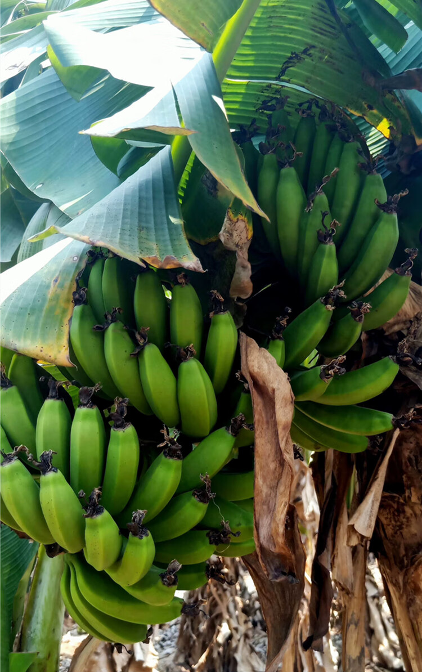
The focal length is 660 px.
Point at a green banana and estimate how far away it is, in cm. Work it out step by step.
Position in the image: (120, 462)
Edge pixels: (115, 515), (123, 401)
Size in pixels = sqrt((123 - 115)^2 + (515 - 401)^2) = 114 px
Physical size ≈ 13.2 cm
Depth = focal length * physical size / size in pixels = 660 * 13.2 / 114 = 76.4 cm
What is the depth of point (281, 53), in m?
0.978
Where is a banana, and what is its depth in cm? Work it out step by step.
Position in the image: (89, 343)
Edge pixels: (77, 281), (111, 398)
Size in pixels = sqrt((111 - 77)^2 + (398 - 281)^2) = 122 px
Physical size ≈ 15.2 cm
Depth = focal length * physical size / size in pixels = 660 * 15.2 / 122 = 82.2 cm
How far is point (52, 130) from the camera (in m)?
1.013
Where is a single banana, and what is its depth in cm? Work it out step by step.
Position in the image: (87, 443)
Edge pixels: (86, 492), (89, 387)
Size in pixels = sqrt((89 - 86)^2 + (492 - 387)^2) = 105 px
Physical size ≈ 12.1 cm
Depth = focal length * physical size / size in pixels = 660 * 12.1 / 105 = 76.1 cm
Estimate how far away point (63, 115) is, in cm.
102.0
